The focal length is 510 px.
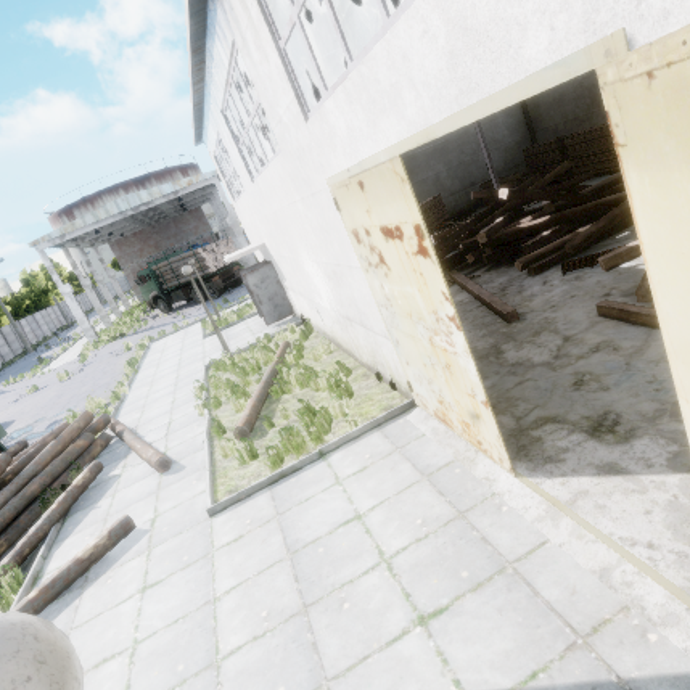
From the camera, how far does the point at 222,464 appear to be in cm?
1002

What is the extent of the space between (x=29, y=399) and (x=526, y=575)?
28.5 meters

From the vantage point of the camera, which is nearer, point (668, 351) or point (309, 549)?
point (668, 351)

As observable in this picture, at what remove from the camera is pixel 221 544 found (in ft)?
24.6

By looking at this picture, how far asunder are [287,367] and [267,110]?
6012 mm

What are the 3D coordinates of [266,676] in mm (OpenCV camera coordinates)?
(-742, 3148, 5090)

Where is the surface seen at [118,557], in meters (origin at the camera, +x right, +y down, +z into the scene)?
(-3.54, 3.31, 8.37)

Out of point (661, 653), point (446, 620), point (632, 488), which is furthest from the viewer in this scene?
point (632, 488)

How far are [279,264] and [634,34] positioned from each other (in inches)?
634

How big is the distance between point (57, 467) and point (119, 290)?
4902cm

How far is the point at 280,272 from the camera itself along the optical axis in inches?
727

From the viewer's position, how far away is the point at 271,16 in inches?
272

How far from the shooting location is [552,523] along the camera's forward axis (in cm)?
525

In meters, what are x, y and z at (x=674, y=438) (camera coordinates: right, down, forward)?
(3.61, 1.01, 5.54)

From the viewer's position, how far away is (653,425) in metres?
5.86

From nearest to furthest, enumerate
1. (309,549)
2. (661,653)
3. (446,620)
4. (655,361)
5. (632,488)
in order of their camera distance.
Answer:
(661,653) → (446,620) → (632,488) → (309,549) → (655,361)

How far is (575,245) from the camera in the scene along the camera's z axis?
12424 mm

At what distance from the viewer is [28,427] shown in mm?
20729

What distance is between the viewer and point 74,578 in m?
8.10

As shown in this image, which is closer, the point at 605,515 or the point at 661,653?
the point at 661,653

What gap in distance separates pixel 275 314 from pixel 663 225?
1812cm

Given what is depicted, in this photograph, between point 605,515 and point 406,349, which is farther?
point 406,349

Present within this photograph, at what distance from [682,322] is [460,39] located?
229cm
